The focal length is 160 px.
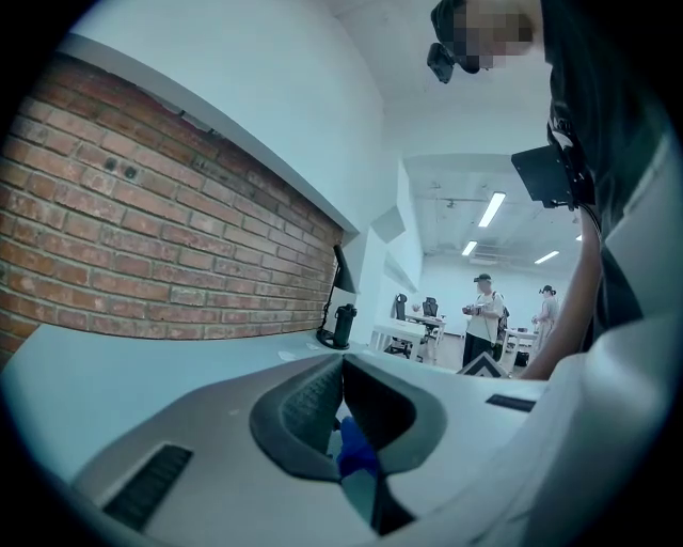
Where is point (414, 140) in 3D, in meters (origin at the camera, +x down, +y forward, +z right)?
(-1.122, 1.075, 0.622)

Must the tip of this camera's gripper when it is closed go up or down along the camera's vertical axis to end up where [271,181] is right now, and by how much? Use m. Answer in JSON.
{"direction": "up", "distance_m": 0.437}

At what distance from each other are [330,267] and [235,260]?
0.594m

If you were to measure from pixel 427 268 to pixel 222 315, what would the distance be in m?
5.513

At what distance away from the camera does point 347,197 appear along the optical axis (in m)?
0.847

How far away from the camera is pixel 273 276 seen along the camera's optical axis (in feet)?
2.206

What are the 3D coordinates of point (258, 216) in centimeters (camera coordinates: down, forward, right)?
(-22.1, 57.7, -32.6)

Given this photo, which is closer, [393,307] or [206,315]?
[206,315]

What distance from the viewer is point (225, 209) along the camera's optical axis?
46.3 cm

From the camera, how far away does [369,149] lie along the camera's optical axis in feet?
3.372

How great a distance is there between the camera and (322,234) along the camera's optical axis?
925 mm

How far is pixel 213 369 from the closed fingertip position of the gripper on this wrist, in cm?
44.9

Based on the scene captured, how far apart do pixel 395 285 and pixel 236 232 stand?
8.664ft

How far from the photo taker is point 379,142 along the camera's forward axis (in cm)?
117.5

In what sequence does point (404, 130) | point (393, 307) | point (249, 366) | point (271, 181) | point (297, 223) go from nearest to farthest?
point (249, 366), point (271, 181), point (297, 223), point (404, 130), point (393, 307)

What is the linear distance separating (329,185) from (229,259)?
535 mm

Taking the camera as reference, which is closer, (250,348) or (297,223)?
(250,348)

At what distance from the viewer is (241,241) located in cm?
53.3

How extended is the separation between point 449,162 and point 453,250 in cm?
466.0

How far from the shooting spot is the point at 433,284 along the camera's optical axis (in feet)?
15.573

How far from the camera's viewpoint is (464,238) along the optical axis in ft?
12.977

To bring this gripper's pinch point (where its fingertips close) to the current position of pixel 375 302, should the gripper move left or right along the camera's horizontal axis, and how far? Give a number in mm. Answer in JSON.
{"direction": "right", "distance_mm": 256}

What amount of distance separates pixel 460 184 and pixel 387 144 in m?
1.995

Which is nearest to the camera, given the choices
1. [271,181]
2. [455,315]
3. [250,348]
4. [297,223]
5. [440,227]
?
[250,348]

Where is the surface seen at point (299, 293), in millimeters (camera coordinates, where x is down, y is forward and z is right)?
(109, 819, -219)

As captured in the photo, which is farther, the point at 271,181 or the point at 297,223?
the point at 297,223

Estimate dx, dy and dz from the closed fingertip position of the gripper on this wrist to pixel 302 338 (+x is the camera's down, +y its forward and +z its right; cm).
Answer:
(27.2, 64.2, -20.0)
